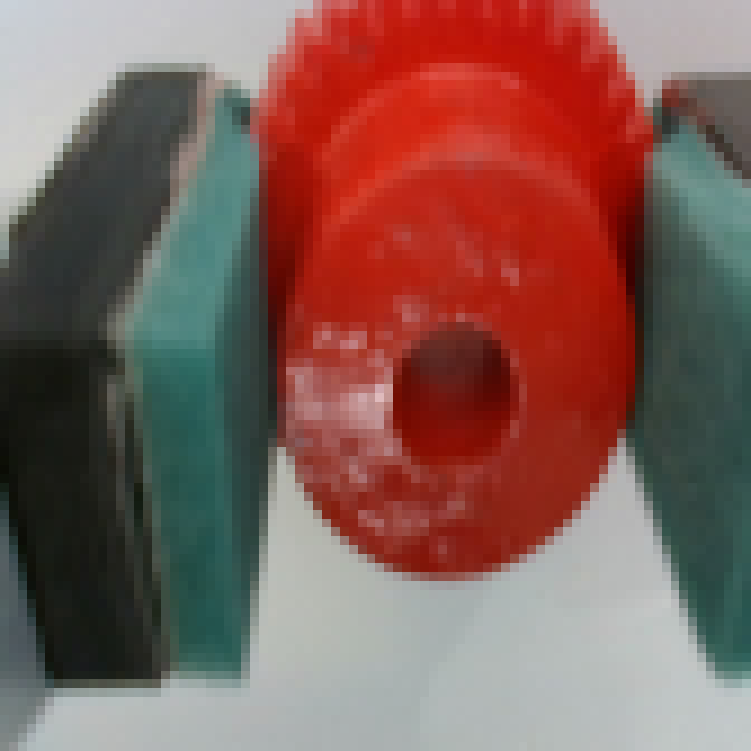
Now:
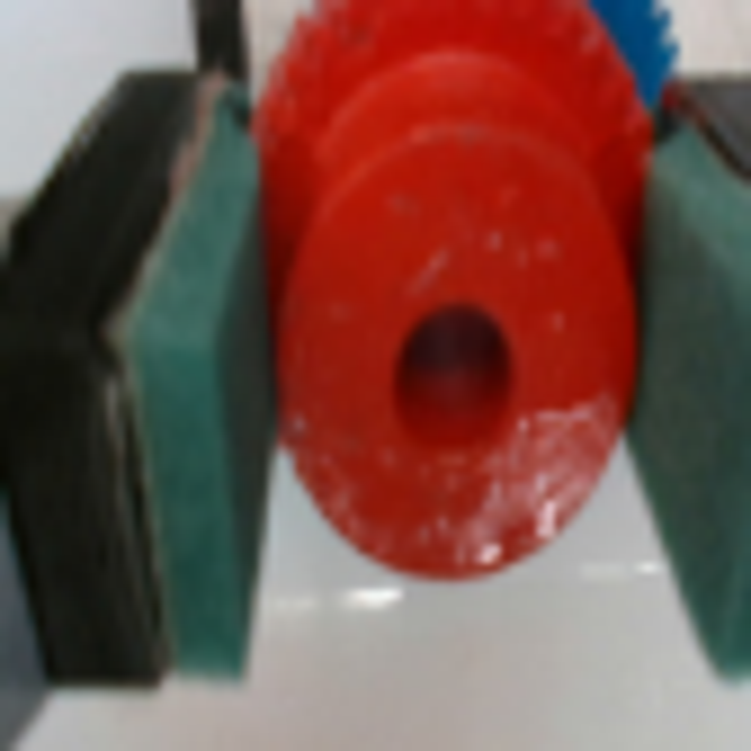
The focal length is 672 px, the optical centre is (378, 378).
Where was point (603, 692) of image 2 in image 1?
out of view
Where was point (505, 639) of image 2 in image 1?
out of view
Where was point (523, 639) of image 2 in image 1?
out of view
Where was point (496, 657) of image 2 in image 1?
out of view
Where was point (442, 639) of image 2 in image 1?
out of view
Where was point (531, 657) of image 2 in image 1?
out of view
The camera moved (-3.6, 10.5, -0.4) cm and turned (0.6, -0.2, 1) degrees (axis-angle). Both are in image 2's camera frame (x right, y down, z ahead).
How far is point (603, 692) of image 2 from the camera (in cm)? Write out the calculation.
In image 1: out of view, so can't triangulate
Depth by eye ~ 36.3 cm
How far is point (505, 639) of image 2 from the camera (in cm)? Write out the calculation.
In image 1: out of view, so can't triangulate
Depth by eye ~ 35.3 cm
